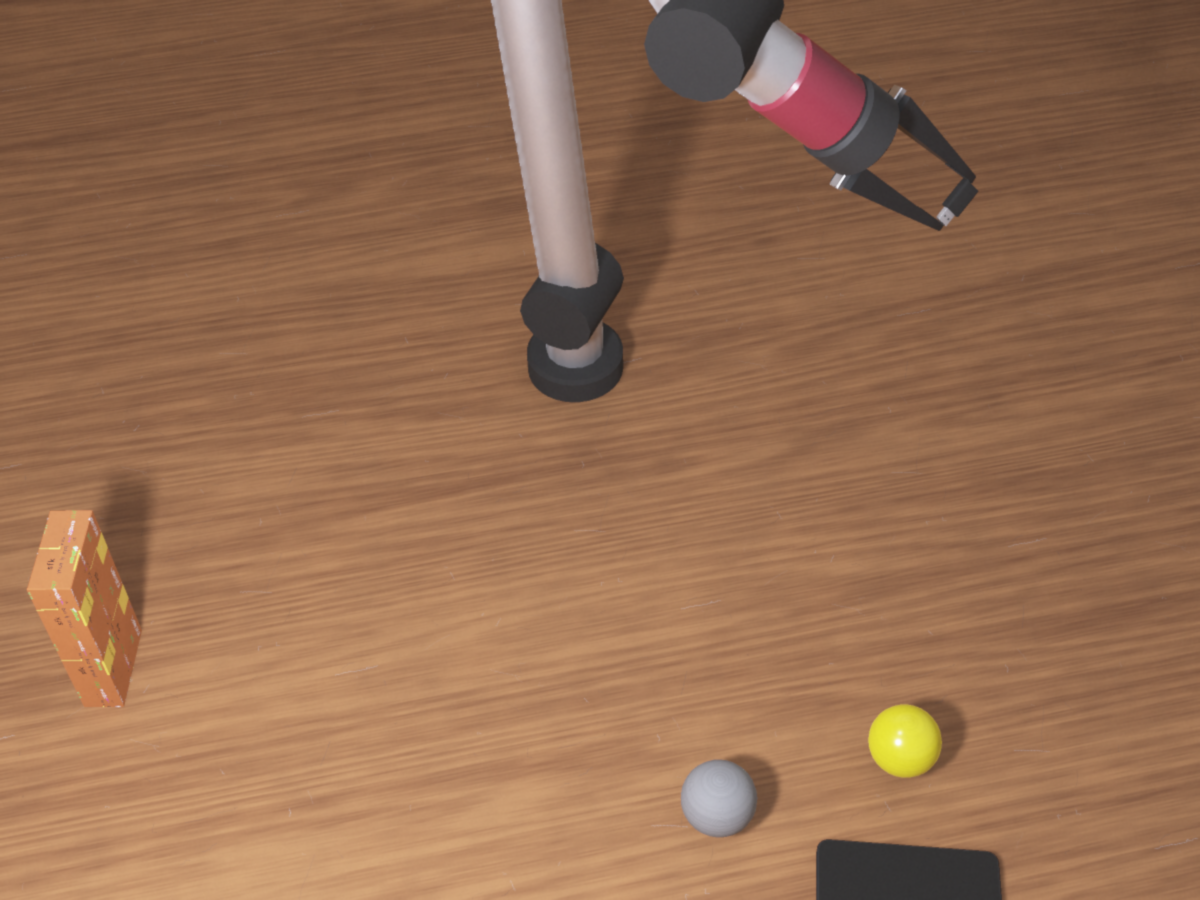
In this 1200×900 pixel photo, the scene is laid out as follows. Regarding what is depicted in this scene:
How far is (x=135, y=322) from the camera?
73.05 inches

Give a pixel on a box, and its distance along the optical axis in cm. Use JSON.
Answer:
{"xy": [85, 608], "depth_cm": 141.1}

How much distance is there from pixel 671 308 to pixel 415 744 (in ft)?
2.044

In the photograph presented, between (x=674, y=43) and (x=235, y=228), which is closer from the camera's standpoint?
(x=674, y=43)

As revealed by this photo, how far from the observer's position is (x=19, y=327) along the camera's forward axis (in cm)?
185.4

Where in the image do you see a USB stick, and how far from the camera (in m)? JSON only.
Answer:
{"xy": [957, 201], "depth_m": 1.403}

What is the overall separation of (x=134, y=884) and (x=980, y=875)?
73.1 centimetres

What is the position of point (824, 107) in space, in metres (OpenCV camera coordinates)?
(0.177, -0.270, 1.269)

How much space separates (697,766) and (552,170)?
579 mm

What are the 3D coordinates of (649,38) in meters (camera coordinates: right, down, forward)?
(0.037, -0.311, 1.215)

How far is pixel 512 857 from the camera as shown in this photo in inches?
55.49

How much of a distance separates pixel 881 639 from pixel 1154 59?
3.387 ft

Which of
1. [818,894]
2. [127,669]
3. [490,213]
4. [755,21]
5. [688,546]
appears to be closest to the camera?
[755,21]

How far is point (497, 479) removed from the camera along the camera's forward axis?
5.549 feet

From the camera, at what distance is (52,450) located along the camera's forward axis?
5.675ft

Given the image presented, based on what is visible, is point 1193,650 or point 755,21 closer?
point 755,21

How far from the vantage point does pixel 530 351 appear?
176.4cm

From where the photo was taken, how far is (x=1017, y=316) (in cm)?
183.4

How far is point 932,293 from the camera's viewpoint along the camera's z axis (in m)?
1.862
